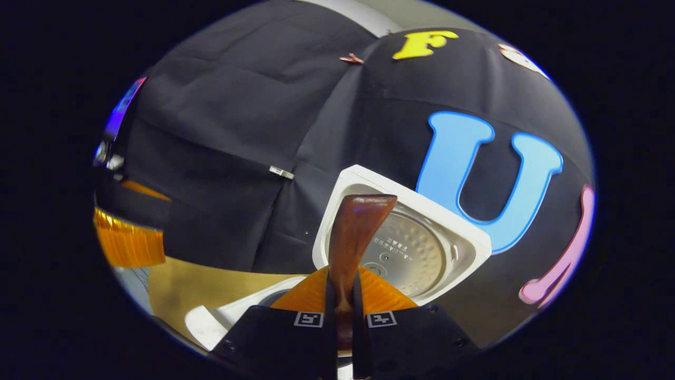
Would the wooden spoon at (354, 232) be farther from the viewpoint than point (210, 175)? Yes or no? No.
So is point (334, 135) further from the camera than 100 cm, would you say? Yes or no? No.
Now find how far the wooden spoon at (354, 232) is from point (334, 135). 58.3 cm.
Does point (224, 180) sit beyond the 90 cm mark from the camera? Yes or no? No.
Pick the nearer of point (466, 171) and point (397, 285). Point (397, 285).
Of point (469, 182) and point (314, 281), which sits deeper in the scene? Point (469, 182).
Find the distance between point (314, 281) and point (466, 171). 33.7 cm.
